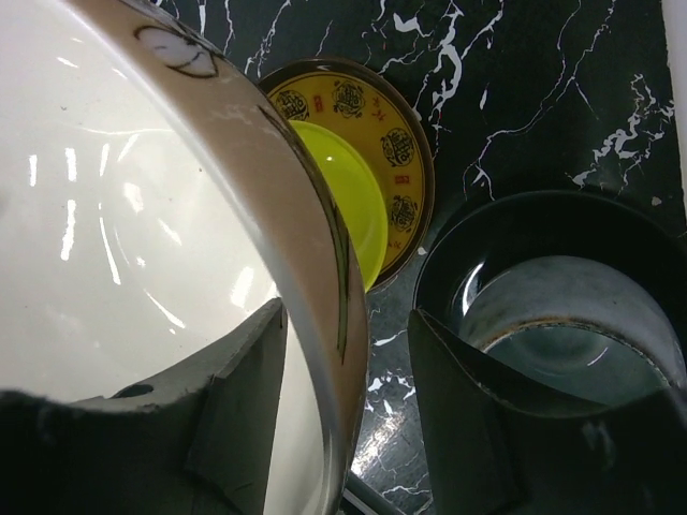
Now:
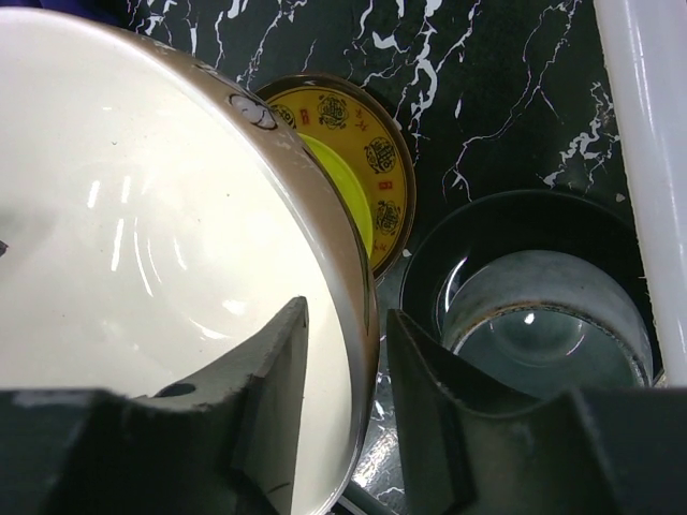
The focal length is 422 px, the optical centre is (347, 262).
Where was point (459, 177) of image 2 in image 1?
[482, 173]
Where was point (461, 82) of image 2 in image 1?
[487, 70]
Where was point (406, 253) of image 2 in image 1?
[421, 251]
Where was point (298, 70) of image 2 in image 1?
[313, 53]
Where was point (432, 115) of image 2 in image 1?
[454, 105]
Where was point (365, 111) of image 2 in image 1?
[383, 99]
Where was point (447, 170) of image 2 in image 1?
[468, 165]
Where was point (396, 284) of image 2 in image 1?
[410, 284]
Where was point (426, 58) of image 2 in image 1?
[451, 43]
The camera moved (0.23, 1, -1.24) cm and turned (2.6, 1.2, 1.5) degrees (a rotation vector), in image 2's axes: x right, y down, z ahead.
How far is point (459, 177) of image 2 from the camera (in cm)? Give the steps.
Same point in image 1: (482, 173)
Lens distortion: small
Corrected for the turn = (482, 173) rotated by (-2.6, -1.2, -1.5) degrees = (469, 190)
Parallax in y = 190 - 177 = 13 px
Pixels from centre = 190 - 262 = -72 px
Depth = (focal length × move down - pixels from centre × move ahead) / parallax = (422 × 1 - (-72) × (-1.24)) / 13 = (422 - 89.28) / 13 = 332.72 / 13 = 25.6 cm
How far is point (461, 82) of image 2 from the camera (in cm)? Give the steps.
Same point in image 1: (487, 70)
Lens distortion: small
Corrected for the turn = (487, 70) rotated by (-2.6, -1.2, -1.5) degrees = (470, 90)
Parallax in x = 470 - 461 = 9 px, too small to triangulate
Estimated depth ≈ 24.3 cm
